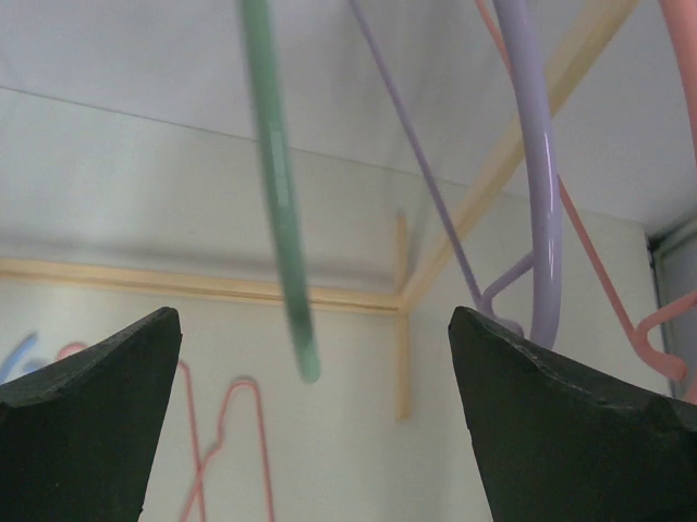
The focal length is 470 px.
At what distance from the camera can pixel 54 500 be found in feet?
0.246

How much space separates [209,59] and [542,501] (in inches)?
24.29

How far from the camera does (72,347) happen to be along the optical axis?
0.533 metres

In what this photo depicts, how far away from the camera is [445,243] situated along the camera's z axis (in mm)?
452

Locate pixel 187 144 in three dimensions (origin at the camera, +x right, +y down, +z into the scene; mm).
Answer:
(-241, -175, 689)

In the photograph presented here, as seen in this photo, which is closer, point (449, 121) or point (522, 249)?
point (449, 121)

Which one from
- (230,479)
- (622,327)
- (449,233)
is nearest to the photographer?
(449,233)

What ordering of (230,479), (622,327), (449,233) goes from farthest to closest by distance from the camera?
1. (622,327)
2. (230,479)
3. (449,233)

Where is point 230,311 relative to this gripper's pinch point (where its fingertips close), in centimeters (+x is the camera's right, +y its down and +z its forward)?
(-13.8, 4.7, 43.4)

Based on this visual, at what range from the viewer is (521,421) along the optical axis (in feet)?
0.329

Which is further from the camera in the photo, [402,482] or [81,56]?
[81,56]

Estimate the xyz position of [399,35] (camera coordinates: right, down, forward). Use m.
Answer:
(0.055, -0.250, 0.521)

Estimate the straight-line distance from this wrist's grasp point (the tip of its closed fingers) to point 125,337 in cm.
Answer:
5.8

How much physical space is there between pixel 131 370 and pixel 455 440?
0.515 m

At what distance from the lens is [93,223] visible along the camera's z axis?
60.9 cm

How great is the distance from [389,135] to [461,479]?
1.461 feet

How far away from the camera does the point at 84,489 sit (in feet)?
0.278

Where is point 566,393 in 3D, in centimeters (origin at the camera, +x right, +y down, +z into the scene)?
(3.8, 2.3, 8.5)

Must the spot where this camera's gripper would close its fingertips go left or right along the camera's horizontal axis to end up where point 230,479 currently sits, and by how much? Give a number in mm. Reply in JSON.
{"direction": "left", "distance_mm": 117}

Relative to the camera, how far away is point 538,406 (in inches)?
3.65

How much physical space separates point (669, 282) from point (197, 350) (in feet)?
2.210

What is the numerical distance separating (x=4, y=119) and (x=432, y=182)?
643 millimetres

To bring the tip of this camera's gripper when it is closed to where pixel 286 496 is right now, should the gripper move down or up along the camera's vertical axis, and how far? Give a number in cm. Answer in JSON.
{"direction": "down", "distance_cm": 23.6}

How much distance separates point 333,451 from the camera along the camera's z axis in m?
0.527

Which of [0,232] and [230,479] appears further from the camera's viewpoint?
[0,232]

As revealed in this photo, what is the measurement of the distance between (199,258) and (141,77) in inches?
10.46

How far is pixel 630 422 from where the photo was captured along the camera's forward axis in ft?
0.223
